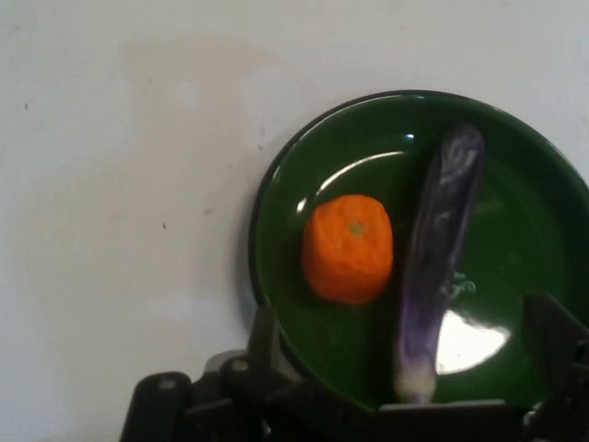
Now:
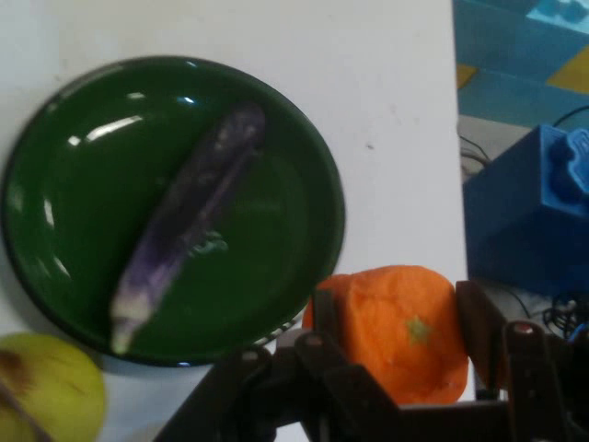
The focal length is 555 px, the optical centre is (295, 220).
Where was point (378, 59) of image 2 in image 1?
[570, 34]
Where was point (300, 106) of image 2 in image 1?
[502, 110]
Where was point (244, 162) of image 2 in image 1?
[476, 191]
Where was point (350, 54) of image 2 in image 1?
[537, 38]
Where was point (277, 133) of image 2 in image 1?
[493, 149]
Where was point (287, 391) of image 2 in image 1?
moved
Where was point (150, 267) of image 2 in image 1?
[421, 332]
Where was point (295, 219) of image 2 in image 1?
[542, 239]
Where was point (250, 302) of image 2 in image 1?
[524, 344]
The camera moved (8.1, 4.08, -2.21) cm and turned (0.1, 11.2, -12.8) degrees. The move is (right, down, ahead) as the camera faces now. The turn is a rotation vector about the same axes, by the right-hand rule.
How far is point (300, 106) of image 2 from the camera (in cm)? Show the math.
In image 1: (502, 110)
Lens distortion: small
Corrected for the turn = (502, 110) rotated by (-0.1, -11.2, 12.8) degrees = (404, 151)
Disparity in x = 404 - 300 = 104 px
Pixels from centre = 404 - 295 = 109 px
Depth = (focal length * move right - pixels from centre * move ahead) / disparity = (555 * 8.1 - 109 * (-2.21)) / 104 = (4495.5 - (-240.89)) / 104 = 4736.39 / 104 = 45.5 cm
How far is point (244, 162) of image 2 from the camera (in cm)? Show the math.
In image 1: (476, 191)
Lens distortion: small
Corrected for the turn = (476, 191) rotated by (-0.1, -11.2, 12.8) degrees = (364, 220)
Disparity in x = 364 - 244 = 120 px
Pixels from centre = 364 - 295 = 69 px
Depth = (focal length * move right - pixels from centre * move ahead) / disparity = (555 * 8.1 - 69 * (-2.21)) / 120 = (4495.5 - (-152.49)) / 120 = 4647.99 / 120 = 38.7 cm
